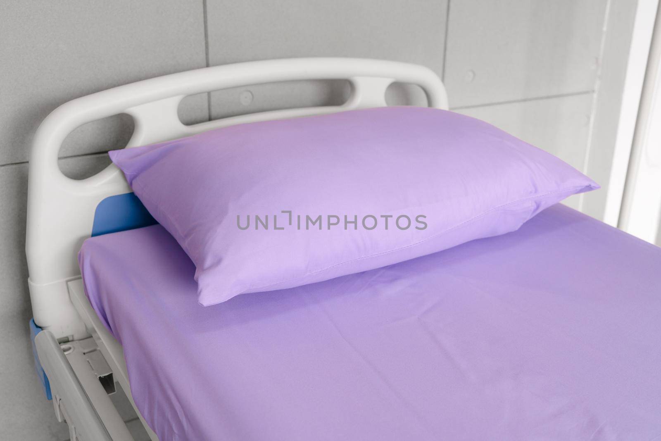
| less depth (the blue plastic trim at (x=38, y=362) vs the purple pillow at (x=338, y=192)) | the purple pillow |
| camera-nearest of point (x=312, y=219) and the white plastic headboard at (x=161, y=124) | point (x=312, y=219) |
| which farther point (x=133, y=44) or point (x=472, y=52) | point (x=472, y=52) |
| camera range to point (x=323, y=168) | 1.45 metres |
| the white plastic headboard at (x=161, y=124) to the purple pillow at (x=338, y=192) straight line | 0.40 metres |
